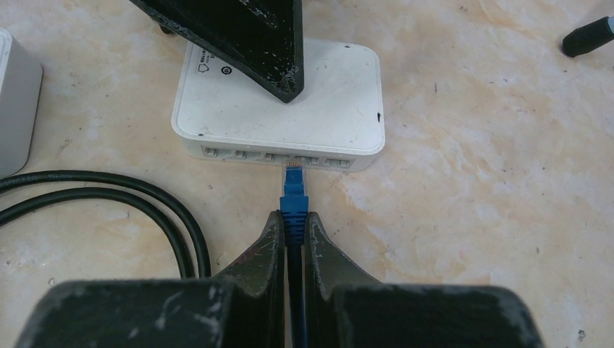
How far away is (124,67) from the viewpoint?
0.174m

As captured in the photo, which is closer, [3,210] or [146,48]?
[3,210]

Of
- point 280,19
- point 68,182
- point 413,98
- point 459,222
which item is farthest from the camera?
point 413,98

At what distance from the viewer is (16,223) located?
0.138m

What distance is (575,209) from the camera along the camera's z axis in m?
0.187

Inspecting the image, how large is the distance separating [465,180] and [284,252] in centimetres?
13.3

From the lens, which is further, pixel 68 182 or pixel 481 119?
pixel 481 119

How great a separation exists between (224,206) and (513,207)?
0.163 meters

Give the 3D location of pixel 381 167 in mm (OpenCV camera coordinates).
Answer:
(42, -5, 176)

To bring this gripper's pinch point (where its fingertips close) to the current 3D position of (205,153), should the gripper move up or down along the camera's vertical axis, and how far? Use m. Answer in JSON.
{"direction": "up", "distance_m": 0.032}

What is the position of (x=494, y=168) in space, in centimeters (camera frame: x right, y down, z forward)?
(11.3, -0.5, 18.8)

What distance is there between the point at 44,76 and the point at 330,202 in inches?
6.55

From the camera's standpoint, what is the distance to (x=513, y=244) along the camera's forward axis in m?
0.172

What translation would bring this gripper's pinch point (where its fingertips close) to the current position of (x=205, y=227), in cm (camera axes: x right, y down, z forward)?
(-4.5, 0.4, 0.1)

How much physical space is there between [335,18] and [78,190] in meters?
0.182

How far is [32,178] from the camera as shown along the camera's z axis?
0.142 meters

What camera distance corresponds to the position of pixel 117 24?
18.4 centimetres

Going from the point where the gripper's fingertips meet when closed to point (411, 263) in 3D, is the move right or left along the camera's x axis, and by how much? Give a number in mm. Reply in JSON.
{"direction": "right", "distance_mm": 57}

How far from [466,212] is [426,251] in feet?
0.114

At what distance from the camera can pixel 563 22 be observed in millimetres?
249

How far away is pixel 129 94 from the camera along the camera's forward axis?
0.555ft

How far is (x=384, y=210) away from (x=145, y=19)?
181 millimetres

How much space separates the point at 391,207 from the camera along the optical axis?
168 mm

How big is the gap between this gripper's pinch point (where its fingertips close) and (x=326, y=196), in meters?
0.023

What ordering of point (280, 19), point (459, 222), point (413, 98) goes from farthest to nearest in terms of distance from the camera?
point (413, 98)
point (459, 222)
point (280, 19)

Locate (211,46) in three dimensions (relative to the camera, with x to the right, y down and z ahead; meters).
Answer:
(-0.038, -0.052, 0.124)

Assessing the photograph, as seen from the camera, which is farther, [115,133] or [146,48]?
[146,48]
